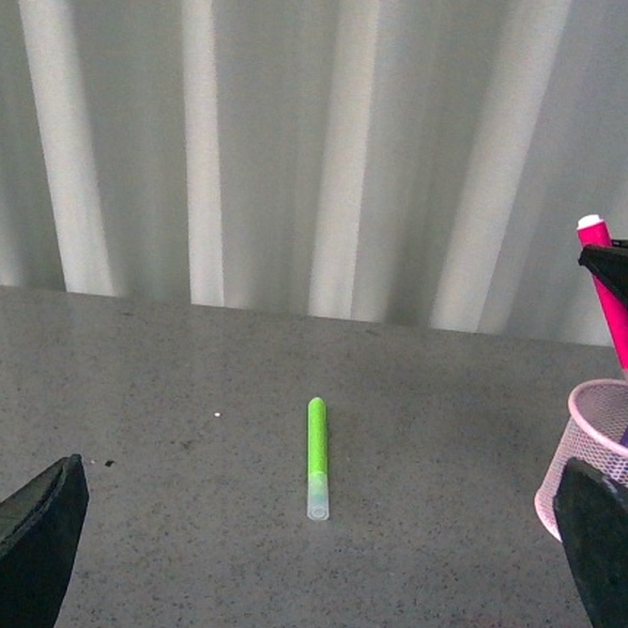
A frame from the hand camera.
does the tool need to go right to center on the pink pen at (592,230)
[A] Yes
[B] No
A
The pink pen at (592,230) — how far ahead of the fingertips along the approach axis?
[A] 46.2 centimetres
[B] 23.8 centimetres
B
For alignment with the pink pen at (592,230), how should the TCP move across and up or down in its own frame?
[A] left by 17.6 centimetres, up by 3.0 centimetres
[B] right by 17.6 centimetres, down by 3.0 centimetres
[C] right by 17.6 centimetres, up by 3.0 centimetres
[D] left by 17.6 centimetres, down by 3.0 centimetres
B
